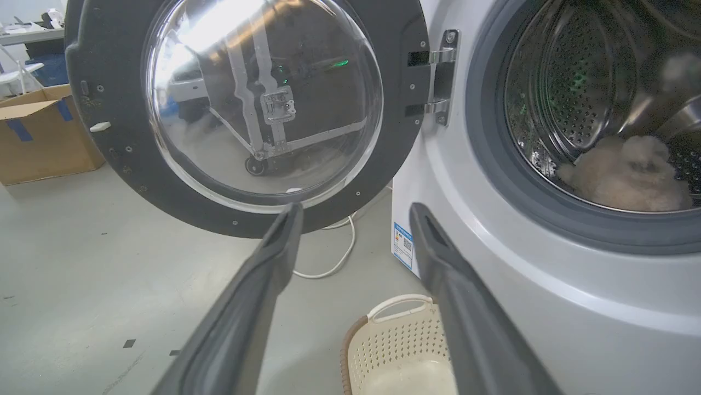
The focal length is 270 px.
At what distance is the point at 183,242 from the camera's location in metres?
0.869

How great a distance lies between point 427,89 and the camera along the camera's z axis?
1.341 feet

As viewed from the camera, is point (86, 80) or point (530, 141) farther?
point (530, 141)

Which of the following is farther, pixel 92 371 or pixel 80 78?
pixel 92 371

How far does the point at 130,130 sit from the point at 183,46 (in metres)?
0.127

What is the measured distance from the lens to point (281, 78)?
12.52 inches

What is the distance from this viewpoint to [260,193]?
0.394 meters

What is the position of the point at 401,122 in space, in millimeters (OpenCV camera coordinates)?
(82, -114, 419)

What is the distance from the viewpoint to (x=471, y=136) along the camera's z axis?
41.3 cm

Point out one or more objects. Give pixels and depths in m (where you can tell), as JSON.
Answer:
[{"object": "white cable", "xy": [340, 264]}, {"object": "cardboard box", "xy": [38, 131]}, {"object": "metal hinge", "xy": [441, 77], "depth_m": 0.418}, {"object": "door", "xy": [246, 110], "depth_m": 0.331}]

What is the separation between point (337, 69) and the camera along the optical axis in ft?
1.060

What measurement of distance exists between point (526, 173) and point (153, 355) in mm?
813

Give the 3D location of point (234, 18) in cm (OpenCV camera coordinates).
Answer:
(-12.3, -19.1, 28.3)

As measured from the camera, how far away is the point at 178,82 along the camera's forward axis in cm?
30.9

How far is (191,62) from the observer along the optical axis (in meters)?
0.300

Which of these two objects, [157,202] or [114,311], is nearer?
[157,202]

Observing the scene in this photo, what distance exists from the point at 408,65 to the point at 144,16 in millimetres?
322

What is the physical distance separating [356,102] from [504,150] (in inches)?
10.00
